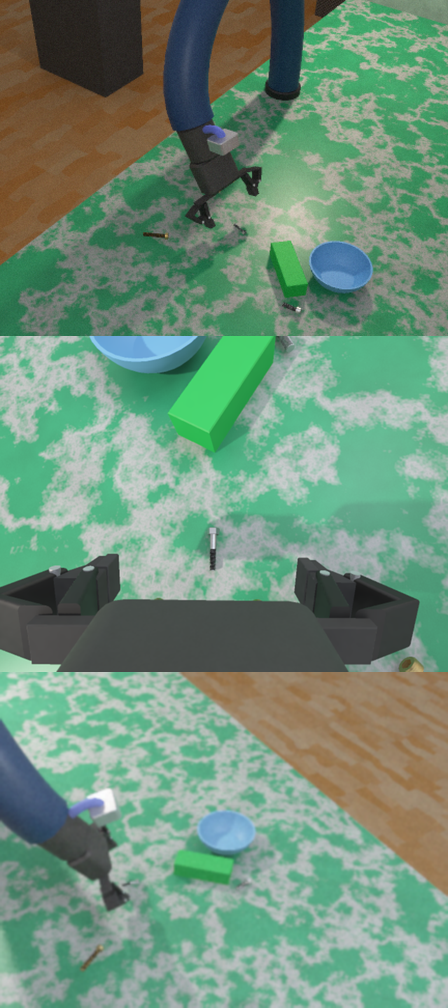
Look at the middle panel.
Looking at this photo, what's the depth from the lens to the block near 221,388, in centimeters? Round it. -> 20
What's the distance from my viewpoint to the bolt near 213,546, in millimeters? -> 187
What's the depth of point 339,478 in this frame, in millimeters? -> 199
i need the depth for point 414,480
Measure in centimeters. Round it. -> 19
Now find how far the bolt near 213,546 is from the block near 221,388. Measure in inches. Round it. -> 5
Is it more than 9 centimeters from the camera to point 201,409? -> yes
